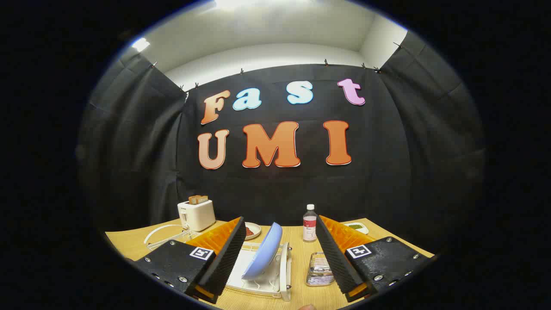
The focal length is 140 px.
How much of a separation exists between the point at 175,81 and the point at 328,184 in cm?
205.5

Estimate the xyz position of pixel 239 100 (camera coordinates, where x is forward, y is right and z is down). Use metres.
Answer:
(0.914, -0.291, -0.508)

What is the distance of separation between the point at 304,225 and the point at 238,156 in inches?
23.65

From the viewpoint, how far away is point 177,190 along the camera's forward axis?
2.730ft

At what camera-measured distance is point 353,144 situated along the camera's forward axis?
74.3 cm

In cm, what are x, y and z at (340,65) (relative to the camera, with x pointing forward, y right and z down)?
(83.9, 51.2, -92.3)

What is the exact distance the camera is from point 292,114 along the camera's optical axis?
2.716 feet

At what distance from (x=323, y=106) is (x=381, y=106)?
17.87 inches

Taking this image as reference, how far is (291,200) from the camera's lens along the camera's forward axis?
75.7cm

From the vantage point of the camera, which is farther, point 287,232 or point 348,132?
point 348,132

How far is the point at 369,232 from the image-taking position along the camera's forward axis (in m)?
0.44

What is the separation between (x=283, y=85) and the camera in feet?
2.87

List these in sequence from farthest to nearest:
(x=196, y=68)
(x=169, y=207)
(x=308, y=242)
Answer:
1. (x=196, y=68)
2. (x=169, y=207)
3. (x=308, y=242)

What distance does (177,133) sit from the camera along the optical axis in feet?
2.97

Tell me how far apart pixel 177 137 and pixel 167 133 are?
112 mm

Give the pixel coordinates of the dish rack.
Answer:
(282,275)

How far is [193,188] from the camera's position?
874 mm
